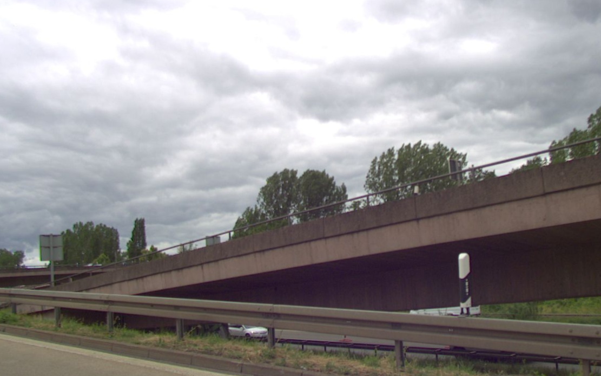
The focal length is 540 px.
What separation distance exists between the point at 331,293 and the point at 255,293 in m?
4.57

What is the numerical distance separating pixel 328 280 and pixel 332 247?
5408 mm

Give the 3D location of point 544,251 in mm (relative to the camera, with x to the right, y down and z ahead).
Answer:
(6718, 1671, 14493)

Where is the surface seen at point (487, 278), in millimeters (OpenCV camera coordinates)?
(5528, 2580, 15544)

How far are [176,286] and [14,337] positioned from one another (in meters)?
9.46

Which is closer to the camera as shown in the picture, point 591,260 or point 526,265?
point 591,260

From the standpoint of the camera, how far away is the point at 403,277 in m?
17.6

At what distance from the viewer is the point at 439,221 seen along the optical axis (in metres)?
12.3

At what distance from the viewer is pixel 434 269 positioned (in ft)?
55.1

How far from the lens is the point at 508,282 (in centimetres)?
1510

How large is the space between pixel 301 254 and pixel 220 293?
9.36 meters

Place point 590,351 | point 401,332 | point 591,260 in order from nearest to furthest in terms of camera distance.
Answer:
point 591,260 → point 590,351 → point 401,332

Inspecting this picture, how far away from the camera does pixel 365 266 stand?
1609 cm

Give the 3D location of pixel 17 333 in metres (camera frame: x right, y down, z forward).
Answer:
(-5.63, 2.82, 10.78)

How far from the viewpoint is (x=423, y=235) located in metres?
12.6

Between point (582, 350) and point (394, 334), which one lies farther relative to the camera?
point (394, 334)

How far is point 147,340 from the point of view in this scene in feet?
110

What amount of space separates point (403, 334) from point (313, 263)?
85.4ft

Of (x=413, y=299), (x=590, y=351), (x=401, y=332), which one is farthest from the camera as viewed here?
(x=401, y=332)

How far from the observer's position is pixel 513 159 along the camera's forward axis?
11442 mm

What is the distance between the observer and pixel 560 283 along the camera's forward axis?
46.3 ft

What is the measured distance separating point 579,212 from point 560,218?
38 centimetres

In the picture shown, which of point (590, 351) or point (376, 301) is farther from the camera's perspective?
point (590, 351)
